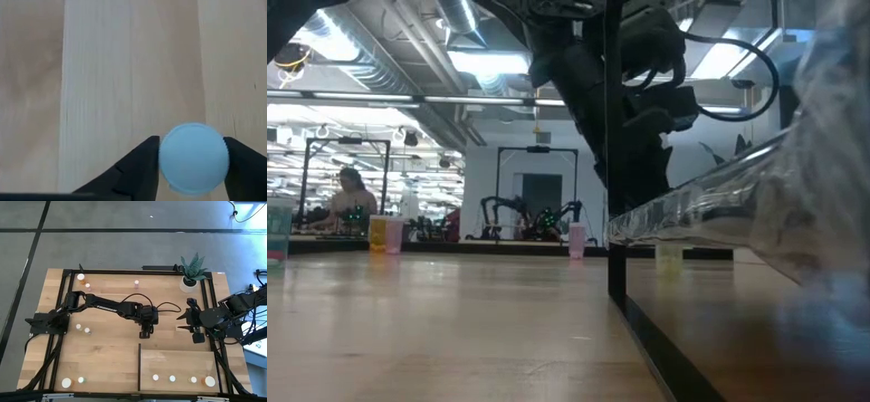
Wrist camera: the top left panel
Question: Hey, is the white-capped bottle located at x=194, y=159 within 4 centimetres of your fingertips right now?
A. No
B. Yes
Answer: B. Yes

